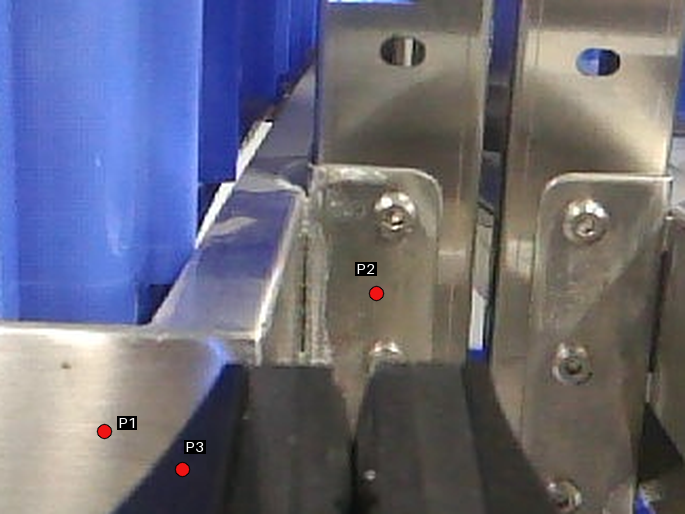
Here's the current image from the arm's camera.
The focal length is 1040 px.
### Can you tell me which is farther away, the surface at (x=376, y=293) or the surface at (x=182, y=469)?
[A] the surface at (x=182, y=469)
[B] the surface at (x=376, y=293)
[B] the surface at (x=376, y=293)

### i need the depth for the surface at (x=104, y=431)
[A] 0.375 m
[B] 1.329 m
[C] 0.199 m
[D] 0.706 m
[C] 0.199 m

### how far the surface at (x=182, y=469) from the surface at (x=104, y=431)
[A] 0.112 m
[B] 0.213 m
[A] 0.112 m

